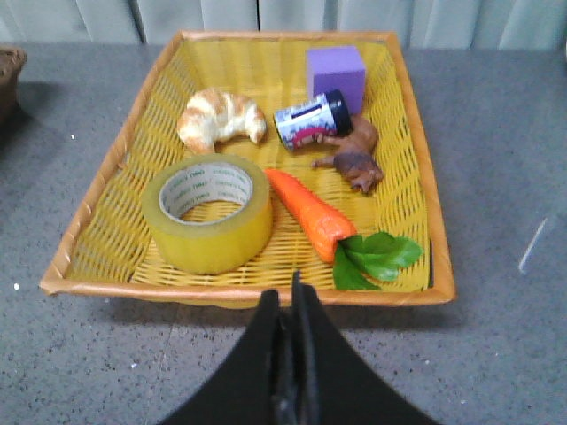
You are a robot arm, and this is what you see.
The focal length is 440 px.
### An arm moving in from the image's right side grabs the first object it reaches horizontally. Which is it, the croissant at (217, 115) or the carrot?
the carrot

### Would it be a mistake to describe the croissant as being to the left of the carrot in this photo?
no

